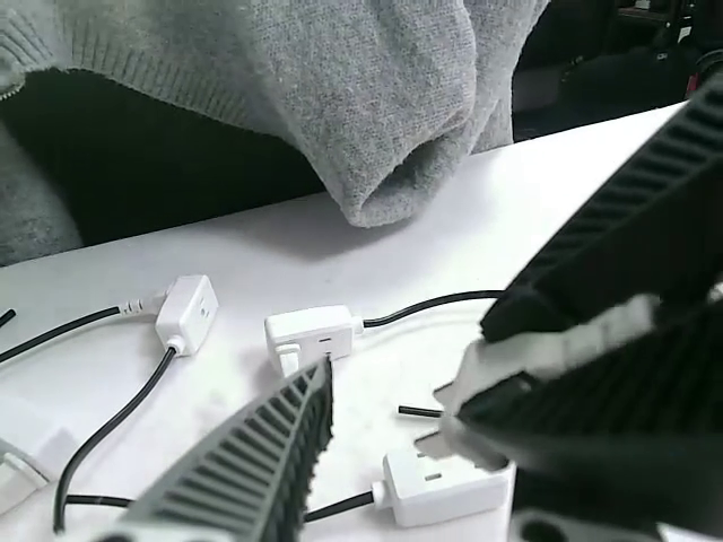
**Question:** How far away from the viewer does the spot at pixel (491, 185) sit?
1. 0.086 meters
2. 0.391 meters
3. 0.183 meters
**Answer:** 2

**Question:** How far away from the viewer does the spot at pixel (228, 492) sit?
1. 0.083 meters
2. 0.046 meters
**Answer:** 1

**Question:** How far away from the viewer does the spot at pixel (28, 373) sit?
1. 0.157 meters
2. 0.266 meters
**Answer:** 2

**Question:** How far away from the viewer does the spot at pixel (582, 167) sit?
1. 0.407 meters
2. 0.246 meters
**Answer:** 1

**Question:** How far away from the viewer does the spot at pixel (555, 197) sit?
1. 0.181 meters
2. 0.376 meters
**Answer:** 2

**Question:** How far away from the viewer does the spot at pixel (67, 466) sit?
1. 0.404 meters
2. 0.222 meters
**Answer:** 2

